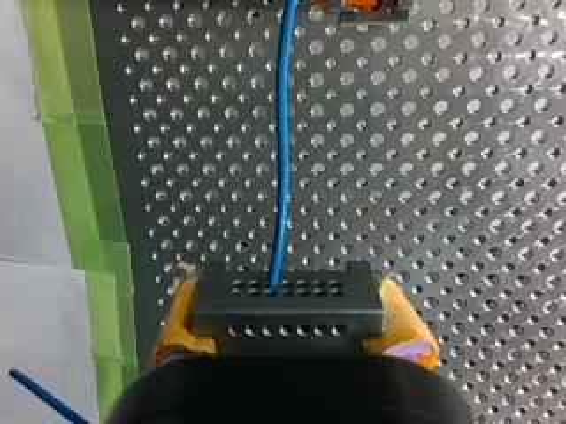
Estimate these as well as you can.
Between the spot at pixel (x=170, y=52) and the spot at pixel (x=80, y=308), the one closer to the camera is the spot at pixel (x=170, y=52).
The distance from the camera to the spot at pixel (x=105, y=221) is 0.42 m.
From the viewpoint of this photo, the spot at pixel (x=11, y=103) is 0.40 m away.
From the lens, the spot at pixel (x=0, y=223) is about 0.43 m away.
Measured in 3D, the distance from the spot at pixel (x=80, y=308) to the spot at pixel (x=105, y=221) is 0.09 m.
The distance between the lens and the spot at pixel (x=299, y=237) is 0.39 m.
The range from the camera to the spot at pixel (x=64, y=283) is 0.44 m.
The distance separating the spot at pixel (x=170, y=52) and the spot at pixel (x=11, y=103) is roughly 0.13 m.
